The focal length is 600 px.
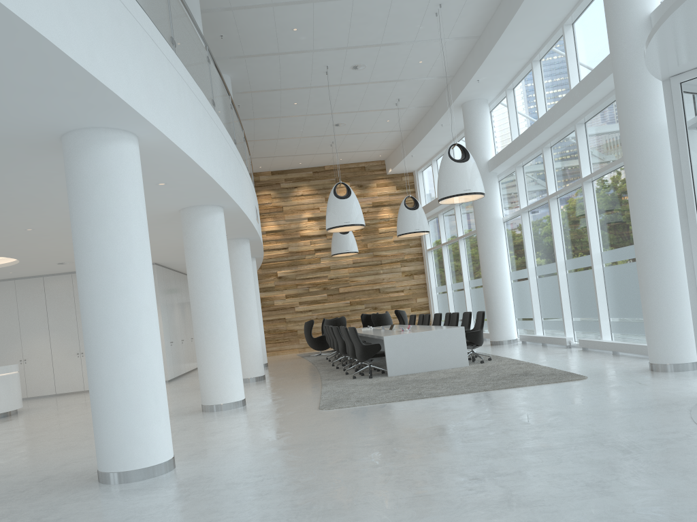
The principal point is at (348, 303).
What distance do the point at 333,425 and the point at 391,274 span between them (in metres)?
15.8

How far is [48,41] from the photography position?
3.69 meters

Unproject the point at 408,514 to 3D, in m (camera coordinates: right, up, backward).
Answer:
(0.36, -1.26, -3.60)

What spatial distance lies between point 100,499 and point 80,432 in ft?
13.6

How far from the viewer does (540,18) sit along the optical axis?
11.0 m

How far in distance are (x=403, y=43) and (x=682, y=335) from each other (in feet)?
27.1

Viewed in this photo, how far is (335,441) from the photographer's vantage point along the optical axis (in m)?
5.90

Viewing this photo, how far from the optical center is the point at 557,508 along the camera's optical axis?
3.40m

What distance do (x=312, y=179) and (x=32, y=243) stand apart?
12.7 m

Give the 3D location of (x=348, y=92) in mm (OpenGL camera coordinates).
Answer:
(8, 5251, -15073)

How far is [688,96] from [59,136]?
5828 mm

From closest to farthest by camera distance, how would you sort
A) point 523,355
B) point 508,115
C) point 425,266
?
point 523,355 < point 508,115 < point 425,266

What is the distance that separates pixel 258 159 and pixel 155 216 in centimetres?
1126

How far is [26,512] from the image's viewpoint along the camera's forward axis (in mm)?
4646

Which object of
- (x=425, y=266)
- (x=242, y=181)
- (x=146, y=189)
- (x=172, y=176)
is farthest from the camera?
(x=425, y=266)

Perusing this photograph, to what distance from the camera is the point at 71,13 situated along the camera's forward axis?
158 inches

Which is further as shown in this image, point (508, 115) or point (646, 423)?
point (508, 115)

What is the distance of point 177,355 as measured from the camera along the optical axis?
16.9 metres

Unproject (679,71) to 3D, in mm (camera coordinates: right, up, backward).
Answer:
(3113, 2175, -5674)

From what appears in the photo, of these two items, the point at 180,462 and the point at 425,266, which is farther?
the point at 425,266

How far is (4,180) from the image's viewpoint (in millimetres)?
6547

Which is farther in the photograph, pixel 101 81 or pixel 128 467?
pixel 128 467

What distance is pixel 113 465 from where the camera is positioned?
17.1 ft
